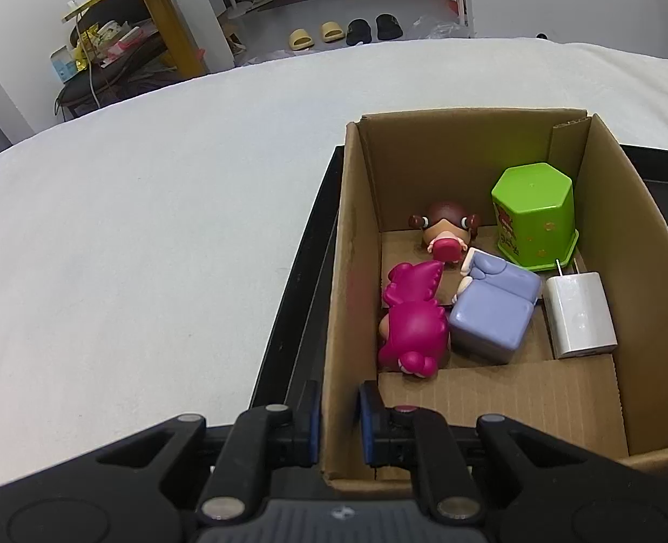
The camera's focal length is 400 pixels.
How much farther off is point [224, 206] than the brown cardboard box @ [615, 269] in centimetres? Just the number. 19
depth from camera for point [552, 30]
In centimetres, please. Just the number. 112
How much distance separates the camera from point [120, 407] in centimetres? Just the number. 27
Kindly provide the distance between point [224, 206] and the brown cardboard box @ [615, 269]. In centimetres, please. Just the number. 33
